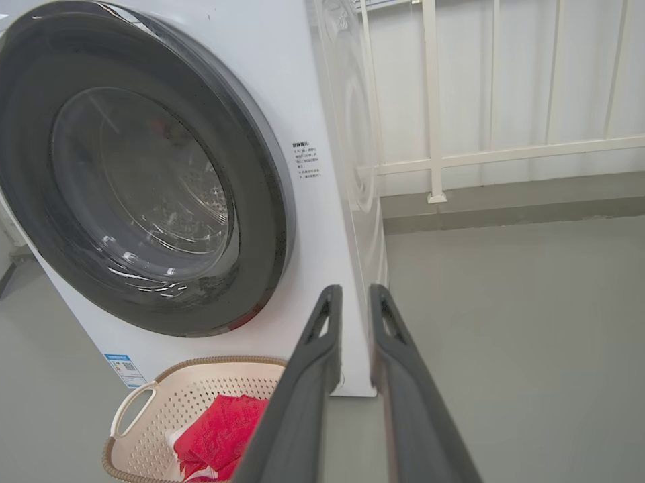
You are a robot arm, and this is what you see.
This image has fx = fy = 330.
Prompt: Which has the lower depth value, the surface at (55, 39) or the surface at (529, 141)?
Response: the surface at (55, 39)

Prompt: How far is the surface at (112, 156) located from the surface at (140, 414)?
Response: 45.2 cm

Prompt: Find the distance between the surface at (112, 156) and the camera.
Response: 56.3 cm

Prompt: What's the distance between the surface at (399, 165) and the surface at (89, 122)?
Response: 111.9 cm

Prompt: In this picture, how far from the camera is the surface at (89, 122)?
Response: 54.1 cm

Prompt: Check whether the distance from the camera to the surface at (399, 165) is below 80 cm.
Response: no

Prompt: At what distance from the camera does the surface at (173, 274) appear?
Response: 61.5 cm

